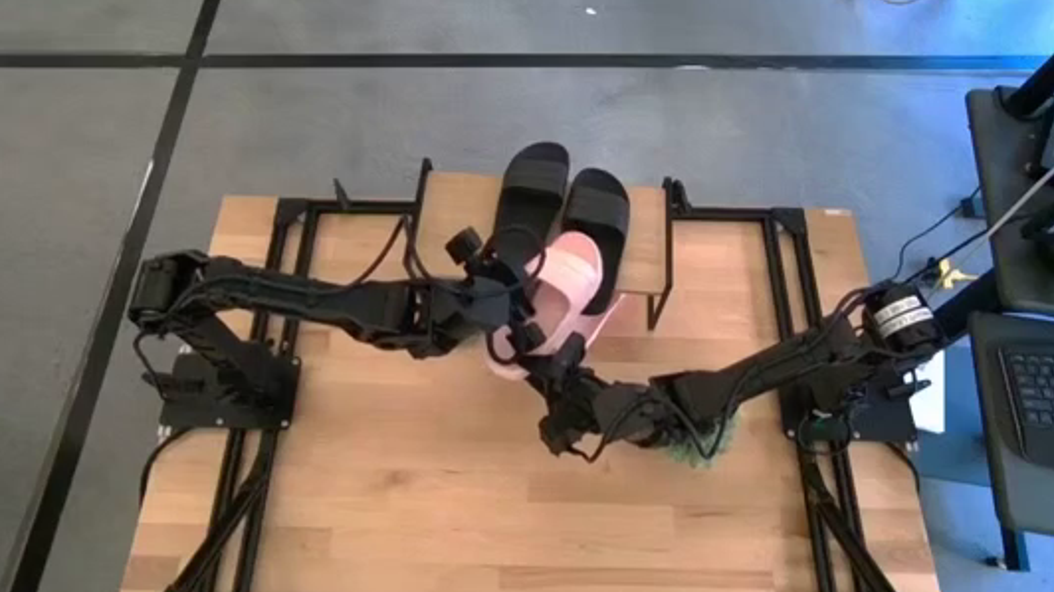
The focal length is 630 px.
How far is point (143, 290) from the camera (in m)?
0.68
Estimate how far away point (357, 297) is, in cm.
72.0
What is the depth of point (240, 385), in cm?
90.0
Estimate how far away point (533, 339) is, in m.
0.83
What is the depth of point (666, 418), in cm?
74.1
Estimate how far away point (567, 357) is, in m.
0.76
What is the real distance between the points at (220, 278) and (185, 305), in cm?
4.8
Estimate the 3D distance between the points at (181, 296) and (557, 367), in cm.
43.1
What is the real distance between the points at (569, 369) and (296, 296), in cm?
32.3
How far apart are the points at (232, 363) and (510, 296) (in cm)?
39.8
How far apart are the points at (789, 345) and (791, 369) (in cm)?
2.6
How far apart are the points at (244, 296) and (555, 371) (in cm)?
35.8
